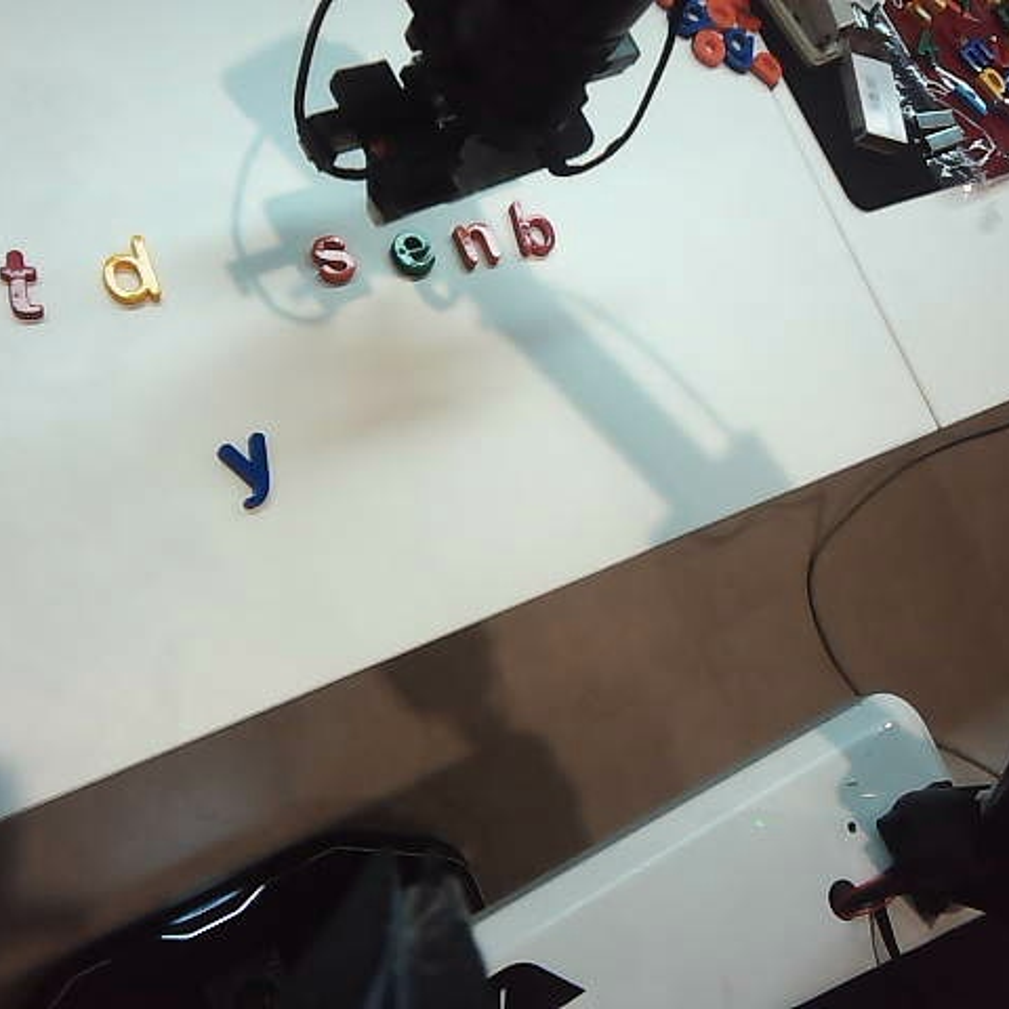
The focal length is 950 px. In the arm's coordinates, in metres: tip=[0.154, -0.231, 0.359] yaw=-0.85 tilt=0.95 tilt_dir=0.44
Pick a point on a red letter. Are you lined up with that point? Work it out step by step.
Red letter: at (328, 253)
Where the gripper would land if it went straight down: (119, 898)
Gap right in the picture: about 0.032 m
Gap up in the picture: about 0.307 m
Picture right, in the arm's axes = (cos(yaw), sin(yaw)) = (cos(-0.85), sin(-0.85)) = (0.660, -0.751)
Picture up, in the arm's axes = (-sin(yaw), cos(yaw)) = (0.751, 0.660)
Move = gap right * picture right + gap up * picture up = 0.032 * (0.660, -0.751) + 0.307 * (0.751, 0.660) = (0.252, 0.179) m
New position = tip + move = (0.154, -0.231) + (0.252, 0.179) = (0.406, -0.052) m
Length of the move = sqrt(0.252^2 + 0.179^2) = 0.309 m
Lined up (within 0.02 m)? 0.309 >= 0.02, so no
